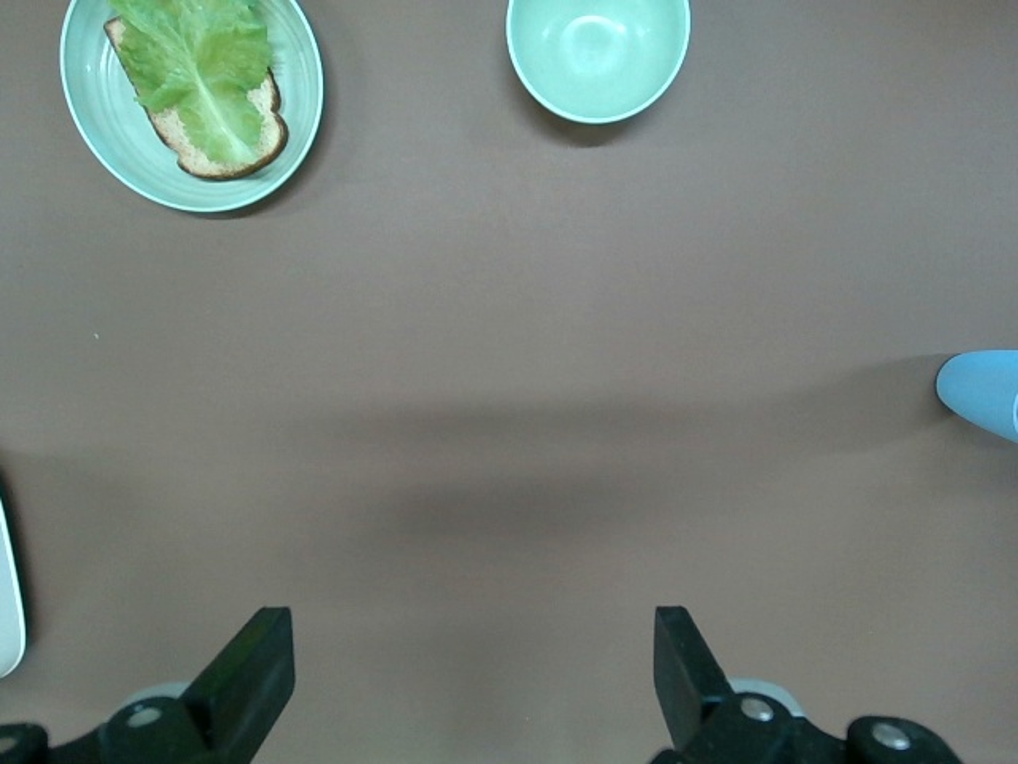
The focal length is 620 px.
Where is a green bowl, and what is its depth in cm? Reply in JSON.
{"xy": [595, 59], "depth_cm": 49.0}
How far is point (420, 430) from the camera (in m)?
0.555
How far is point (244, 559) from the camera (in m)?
0.574
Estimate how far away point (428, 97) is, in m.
0.503
